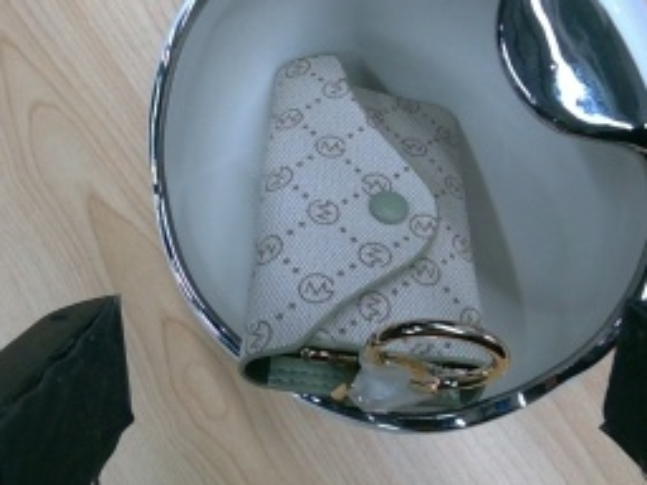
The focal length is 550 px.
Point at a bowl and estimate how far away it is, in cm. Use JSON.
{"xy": [564, 104], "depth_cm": 10.5}
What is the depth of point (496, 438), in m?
0.222
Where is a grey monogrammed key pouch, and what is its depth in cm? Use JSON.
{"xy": [365, 266], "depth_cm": 13.5}
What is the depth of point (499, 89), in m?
0.169
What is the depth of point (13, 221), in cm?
21.3
